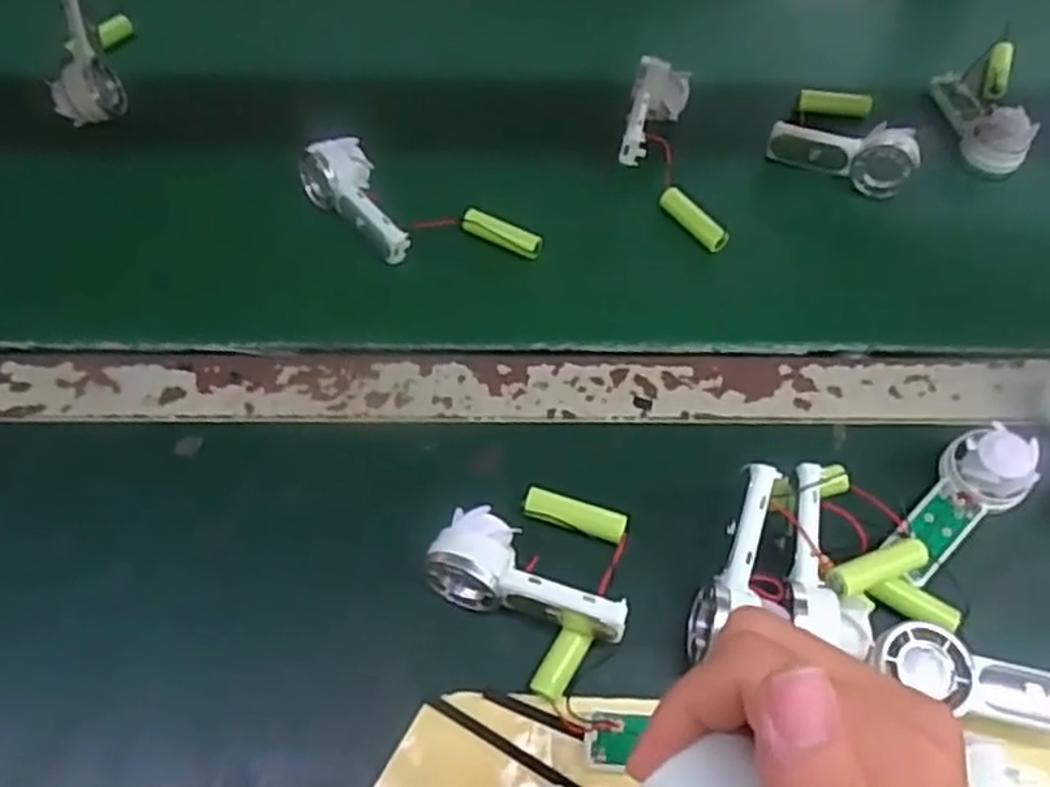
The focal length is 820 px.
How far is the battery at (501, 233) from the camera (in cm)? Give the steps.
Endpoints: (462, 217), (539, 250)
Physical size ≈ 5.3 cm
Size in the image = √((539 - 462)² + (250 - 217)²) = 84 px
Distance from the camera = focal length × physical size / size in the image = 820 × 5.3 / 84 = 51.7 cm
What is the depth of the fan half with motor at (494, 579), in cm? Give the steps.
Endpoints: (447, 527), (617, 643)
Physical size ≈ 9.4 cm
Size in the image = √((617 - 447)² + (643 - 527)²) = 206 px
Distance from the camera = focal length × physical size / size in the image = 820 × 9.4 / 206 = 37.4 cm
